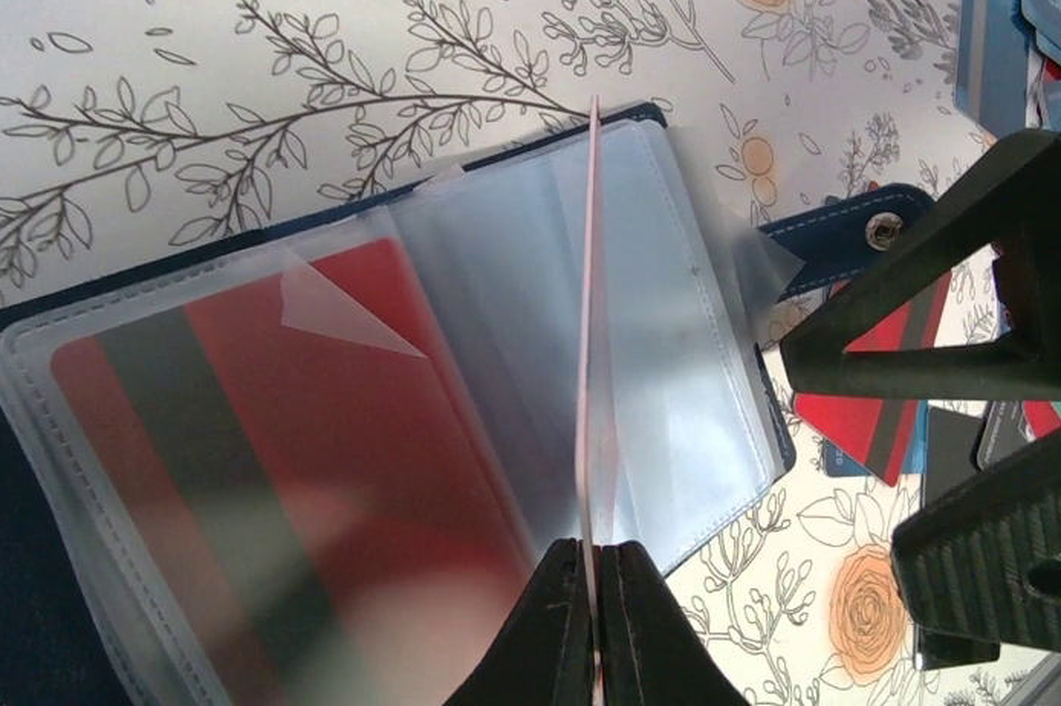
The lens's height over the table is 12.7 centimetres.
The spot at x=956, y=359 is 4.1 centimetres above the table.
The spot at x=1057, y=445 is 8.9 centimetres above the table.
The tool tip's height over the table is 4.6 centimetres.
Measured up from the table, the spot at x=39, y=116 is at 0.0 centimetres.
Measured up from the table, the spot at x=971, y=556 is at 8.0 centimetres.
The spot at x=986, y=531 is 8.3 centimetres above the table.
